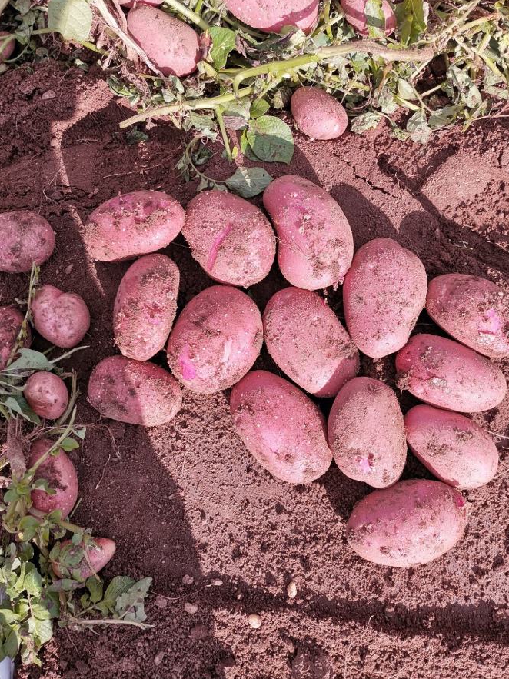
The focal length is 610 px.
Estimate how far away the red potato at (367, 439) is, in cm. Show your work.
Edges: (368, 377), (368, 486)
True size ≈ 10.3 cm
Apparent size = 486 - 377 = 109 px
Distance = focal length · true size / apparent size = 610 · 10.3 / 109 = 57.6 cm
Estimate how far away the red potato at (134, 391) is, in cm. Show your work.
Edges: (87, 391), (182, 391)
True size ≈ 9.1 cm
Apparent size = 182 - 87 = 95 px
Distance = focal length · true size / apparent size = 610 · 9.1 / 95 = 58.4 cm
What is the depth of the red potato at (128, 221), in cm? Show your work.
Edges: (84, 234), (184, 214)
True size ≈ 10.0 cm
Apparent size = √((184 - 84)² + (234 - 214)²) = 102 px
Distance = focal length · true size / apparent size = 610 · 10.0 / 102 = 59.8 cm
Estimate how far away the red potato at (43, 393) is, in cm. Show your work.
Edges: (45, 371), (45, 420)
True size ≈ 4.6 cm
Apparent size = 420 - 371 = 49 px
Distance = focal length · true size / apparent size = 610 · 4.6 / 49 = 57.3 cm
